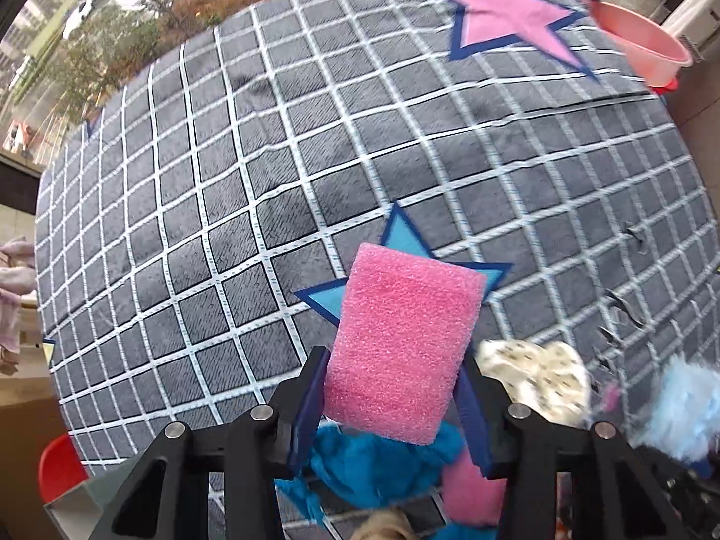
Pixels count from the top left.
**Question:** How broad is the pink sponge near (409, 311)?
a. 0.043m b. 0.020m
**Answer:** a

**Question:** ok so the grey checked cloth and the pink sponge near (409, 311), which one is further away from the camera in this shot
a. the grey checked cloth b. the pink sponge
**Answer:** a

